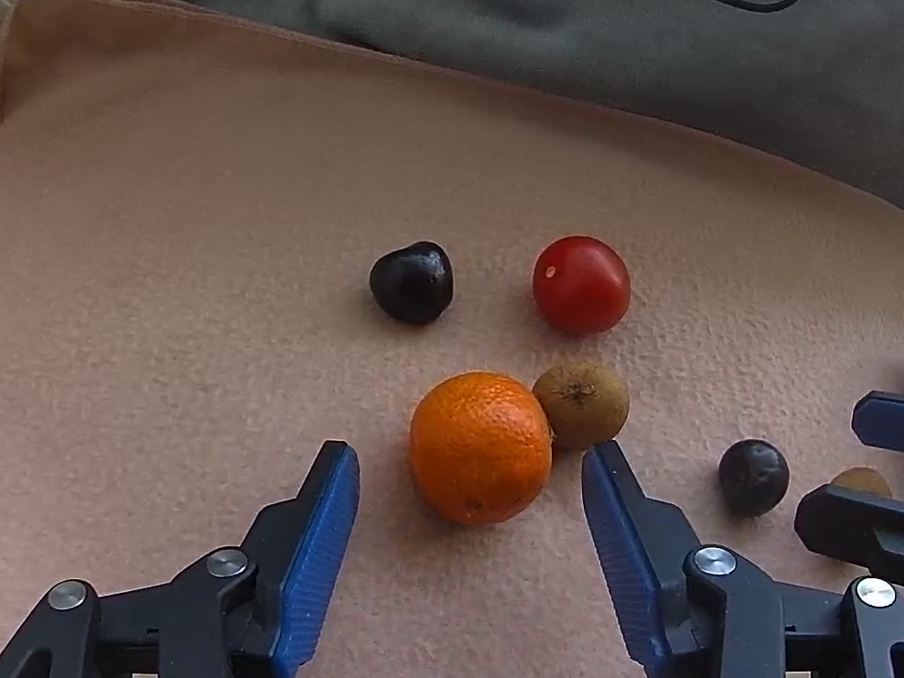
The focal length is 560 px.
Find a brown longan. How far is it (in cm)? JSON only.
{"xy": [581, 403], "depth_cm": 14.5}
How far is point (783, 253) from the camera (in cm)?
25.6
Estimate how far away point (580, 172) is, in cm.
24.5
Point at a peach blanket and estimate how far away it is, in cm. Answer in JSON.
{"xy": [117, 342], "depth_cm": 13.6}
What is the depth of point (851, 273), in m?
0.268
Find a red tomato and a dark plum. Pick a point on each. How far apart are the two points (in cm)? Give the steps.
Red tomato: at (581, 285), depth ≈ 17.1 cm
Dark plum: at (412, 283), depth ≈ 16.2 cm
Gap in the image plane ≈ 5.1 cm
Depth gap = 17.1 - 16.2 = 0.9 cm
Total distance = √(gap in the image plane² + depth gap²) = √(5.1² + 0.9²) = 5.2 cm
